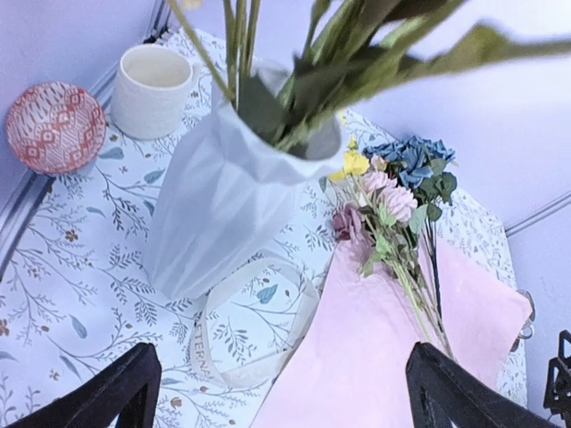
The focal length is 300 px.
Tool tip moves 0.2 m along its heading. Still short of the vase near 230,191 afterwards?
No

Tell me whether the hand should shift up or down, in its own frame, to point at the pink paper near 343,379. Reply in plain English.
For pointing at the pink paper near 343,379, the required vertical shift in gripper coordinates is down.

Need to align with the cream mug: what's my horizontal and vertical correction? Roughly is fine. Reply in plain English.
For a straight-on approach to the cream mug, shift the end effector 0.15 m to the left and 0.06 m up.

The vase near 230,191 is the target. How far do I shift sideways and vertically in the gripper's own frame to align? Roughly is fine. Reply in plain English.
In the gripper's own frame, pointing the fingers straight at the vase near 230,191 calls for a shift of 0.02 m to the left and 0.04 m up.

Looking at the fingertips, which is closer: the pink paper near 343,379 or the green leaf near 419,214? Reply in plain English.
Between the green leaf near 419,214 and the pink paper, the end-of-arm tool is nearest to the pink paper.

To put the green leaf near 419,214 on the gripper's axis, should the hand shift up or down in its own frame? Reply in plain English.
For pointing at the green leaf near 419,214, the required vertical shift in gripper coordinates is down.

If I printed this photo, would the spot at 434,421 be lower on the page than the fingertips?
Yes.

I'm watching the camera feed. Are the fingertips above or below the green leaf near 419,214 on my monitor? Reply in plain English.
The fingertips appear below the green leaf near 419,214 in the photo.

